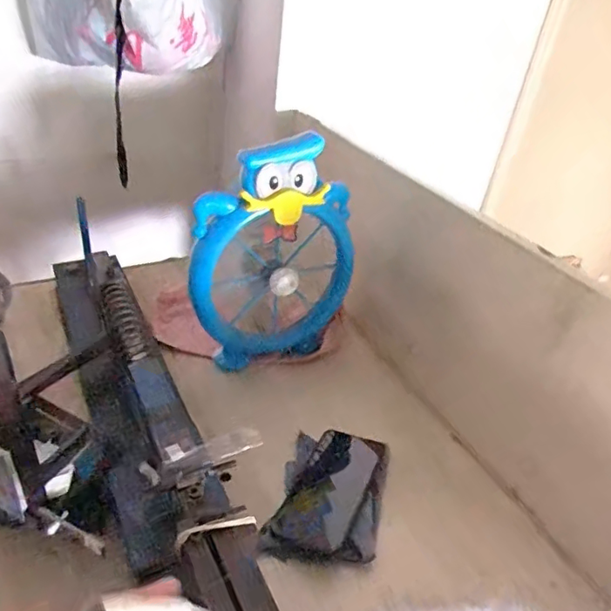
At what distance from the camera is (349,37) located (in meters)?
1.08

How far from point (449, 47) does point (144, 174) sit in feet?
2.73

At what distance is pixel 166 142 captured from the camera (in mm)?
1339

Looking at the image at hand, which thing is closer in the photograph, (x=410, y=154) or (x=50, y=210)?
(x=50, y=210)

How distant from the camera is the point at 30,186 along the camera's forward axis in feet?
3.97

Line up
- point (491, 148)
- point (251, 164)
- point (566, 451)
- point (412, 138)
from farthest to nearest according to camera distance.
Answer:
point (491, 148)
point (412, 138)
point (251, 164)
point (566, 451)

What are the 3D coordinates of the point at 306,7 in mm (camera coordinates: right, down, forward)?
(1, -505, 909)

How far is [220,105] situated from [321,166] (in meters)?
0.64

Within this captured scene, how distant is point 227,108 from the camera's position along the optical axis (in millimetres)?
1326

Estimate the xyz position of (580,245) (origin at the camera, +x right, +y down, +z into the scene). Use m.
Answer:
(1.103, -0.242, 2.190)

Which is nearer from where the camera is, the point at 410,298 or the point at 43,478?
the point at 43,478

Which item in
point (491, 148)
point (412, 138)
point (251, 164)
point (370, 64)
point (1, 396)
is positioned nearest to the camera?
point (1, 396)

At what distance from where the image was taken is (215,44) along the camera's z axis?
1.02 m

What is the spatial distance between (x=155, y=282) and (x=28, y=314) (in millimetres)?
201

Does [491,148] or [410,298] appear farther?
[491,148]

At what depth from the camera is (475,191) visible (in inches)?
65.22

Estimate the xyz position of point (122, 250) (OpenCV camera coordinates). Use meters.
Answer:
(-0.480, -0.144, 1.399)

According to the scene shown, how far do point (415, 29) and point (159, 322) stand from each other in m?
0.90

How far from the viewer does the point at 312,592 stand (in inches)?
20.39

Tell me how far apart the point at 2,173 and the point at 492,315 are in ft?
3.52

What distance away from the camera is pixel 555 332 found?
565 mm

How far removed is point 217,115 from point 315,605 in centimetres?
114.0

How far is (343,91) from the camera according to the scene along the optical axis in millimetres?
1137
